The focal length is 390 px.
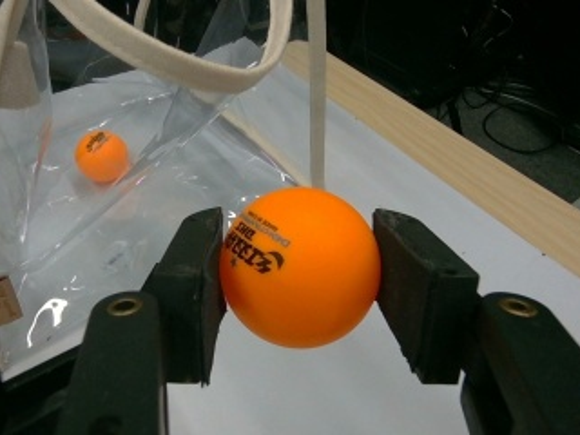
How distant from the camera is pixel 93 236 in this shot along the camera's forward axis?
278 millimetres

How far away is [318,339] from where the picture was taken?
8.8cm

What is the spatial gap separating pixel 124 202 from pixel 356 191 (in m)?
0.187

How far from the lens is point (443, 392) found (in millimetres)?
225

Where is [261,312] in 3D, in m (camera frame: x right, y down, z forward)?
(-0.006, 0.021, 0.086)

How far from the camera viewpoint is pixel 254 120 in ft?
1.257

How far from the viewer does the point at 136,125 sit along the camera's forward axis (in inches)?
14.40

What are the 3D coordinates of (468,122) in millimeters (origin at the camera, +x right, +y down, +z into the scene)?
(666, -356, 1513)

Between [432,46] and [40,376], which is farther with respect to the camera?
[432,46]

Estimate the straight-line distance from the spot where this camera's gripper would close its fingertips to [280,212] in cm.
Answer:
2.4

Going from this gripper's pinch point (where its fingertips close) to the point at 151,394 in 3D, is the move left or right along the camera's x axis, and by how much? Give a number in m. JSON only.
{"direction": "left", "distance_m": 0.020}

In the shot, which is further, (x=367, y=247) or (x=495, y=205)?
(x=495, y=205)

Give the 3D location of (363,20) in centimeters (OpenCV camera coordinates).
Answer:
(26.6, -71.9, 145.3)

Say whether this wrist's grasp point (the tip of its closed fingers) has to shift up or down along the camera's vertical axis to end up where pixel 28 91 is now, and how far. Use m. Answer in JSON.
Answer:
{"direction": "up", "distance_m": 0.059}

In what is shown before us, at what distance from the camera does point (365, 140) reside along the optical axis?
375 mm

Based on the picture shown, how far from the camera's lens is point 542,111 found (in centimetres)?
154.5

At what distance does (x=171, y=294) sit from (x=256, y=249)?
0.85 inches

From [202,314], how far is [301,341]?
0.025m

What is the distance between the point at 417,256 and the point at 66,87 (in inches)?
16.66

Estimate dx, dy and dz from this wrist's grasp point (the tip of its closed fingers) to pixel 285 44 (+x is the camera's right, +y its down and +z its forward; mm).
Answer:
(-4, -71, 29)

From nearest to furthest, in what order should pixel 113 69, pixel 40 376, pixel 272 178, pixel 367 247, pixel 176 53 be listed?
1. pixel 40 376
2. pixel 367 247
3. pixel 176 53
4. pixel 272 178
5. pixel 113 69

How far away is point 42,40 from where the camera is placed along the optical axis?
0.487 feet

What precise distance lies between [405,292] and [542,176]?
1507 millimetres

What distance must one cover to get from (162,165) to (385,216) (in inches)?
10.76

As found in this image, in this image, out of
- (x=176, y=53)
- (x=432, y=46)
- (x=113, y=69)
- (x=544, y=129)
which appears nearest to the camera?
(x=176, y=53)

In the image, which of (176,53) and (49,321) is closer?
(176,53)

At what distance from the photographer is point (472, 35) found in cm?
152.1
